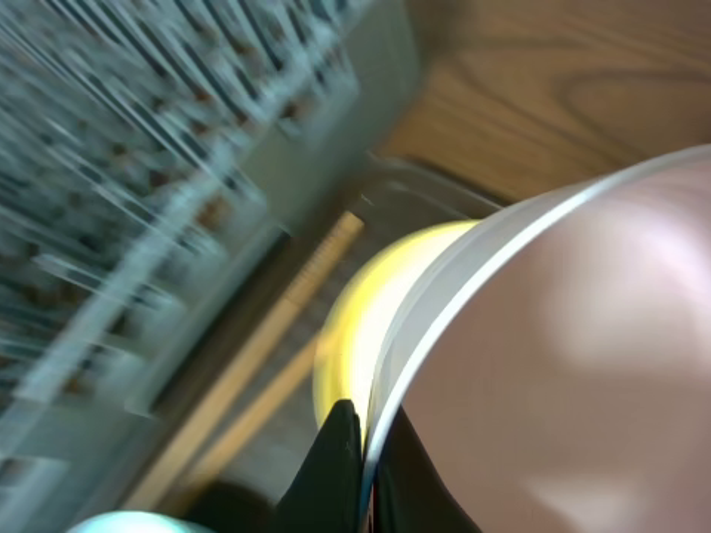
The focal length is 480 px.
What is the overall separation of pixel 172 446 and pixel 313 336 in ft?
0.37

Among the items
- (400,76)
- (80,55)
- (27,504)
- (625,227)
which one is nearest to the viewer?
(625,227)

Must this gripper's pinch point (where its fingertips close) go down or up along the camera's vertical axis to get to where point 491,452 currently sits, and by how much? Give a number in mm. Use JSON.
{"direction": "down", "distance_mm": 19}

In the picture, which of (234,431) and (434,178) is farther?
(434,178)

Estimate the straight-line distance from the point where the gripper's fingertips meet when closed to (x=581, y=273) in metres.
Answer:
0.09

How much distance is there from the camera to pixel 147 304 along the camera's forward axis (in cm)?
26.3

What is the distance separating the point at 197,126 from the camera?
386 mm

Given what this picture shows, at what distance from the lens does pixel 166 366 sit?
299mm

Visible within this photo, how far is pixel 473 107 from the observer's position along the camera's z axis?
349 mm

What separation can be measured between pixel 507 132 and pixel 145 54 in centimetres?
31.7

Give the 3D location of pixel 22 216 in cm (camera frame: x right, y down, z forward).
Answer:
(-27.6, -4.1, 39.6)

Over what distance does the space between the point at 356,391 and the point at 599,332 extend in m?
0.17

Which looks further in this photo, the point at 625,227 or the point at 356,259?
the point at 356,259

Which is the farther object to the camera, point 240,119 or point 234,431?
point 240,119

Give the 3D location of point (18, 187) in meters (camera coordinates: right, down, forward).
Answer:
(-0.290, -0.068, 0.411)

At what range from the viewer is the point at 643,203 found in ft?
0.42

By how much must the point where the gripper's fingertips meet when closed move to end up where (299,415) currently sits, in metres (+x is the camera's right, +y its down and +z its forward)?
(-0.035, 0.058, 0.203)

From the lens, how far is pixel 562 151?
12.62 inches

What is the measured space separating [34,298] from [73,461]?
15.3 cm

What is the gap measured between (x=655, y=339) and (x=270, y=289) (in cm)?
23.6

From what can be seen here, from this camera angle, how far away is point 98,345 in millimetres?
250

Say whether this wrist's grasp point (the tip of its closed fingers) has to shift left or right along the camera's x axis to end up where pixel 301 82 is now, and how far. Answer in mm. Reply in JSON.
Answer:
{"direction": "left", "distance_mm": 31}

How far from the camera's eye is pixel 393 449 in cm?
7.1

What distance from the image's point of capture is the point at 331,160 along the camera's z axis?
0.33 meters

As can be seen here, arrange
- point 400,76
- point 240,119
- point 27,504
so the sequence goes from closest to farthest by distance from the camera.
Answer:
1. point 27,504
2. point 400,76
3. point 240,119

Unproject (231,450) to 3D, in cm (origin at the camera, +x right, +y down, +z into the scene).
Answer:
(-7.7, 11.5, 30.0)

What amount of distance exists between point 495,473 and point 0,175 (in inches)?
18.59
